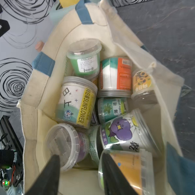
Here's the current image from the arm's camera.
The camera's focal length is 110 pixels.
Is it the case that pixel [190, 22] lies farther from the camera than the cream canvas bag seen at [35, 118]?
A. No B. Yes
B

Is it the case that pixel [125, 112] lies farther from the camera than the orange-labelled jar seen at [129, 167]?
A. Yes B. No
A

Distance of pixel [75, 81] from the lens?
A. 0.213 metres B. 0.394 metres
A

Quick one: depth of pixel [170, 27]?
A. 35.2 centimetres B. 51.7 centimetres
A

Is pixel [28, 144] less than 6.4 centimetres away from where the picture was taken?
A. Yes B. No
B

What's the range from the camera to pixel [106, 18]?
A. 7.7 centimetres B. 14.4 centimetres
B

